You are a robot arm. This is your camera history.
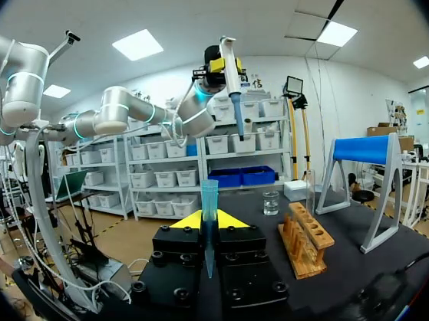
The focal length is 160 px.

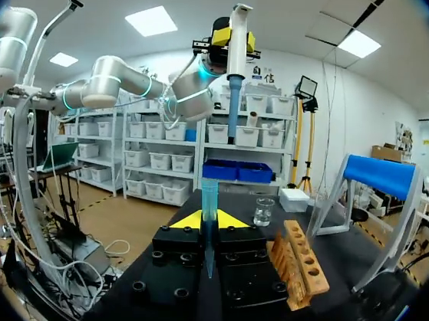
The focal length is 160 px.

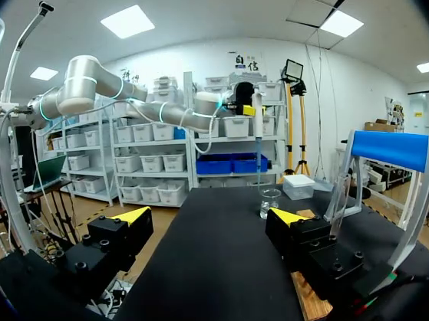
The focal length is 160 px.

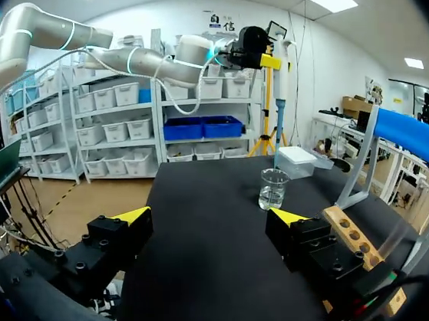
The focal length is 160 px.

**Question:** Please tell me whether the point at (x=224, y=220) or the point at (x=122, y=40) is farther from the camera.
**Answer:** The point at (x=122, y=40).

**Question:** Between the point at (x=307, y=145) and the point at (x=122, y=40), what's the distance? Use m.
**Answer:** 3.25 metres.

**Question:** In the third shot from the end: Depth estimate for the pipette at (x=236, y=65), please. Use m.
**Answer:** 0.18 metres.

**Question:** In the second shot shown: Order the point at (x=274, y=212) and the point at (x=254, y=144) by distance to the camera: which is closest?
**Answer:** The point at (x=274, y=212).

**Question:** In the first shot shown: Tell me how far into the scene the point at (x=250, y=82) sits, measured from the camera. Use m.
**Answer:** 2.44 metres.

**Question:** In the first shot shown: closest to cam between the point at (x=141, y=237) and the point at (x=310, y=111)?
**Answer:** The point at (x=141, y=237).

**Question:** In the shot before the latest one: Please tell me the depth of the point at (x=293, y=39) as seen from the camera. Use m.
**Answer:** 1.96 metres.

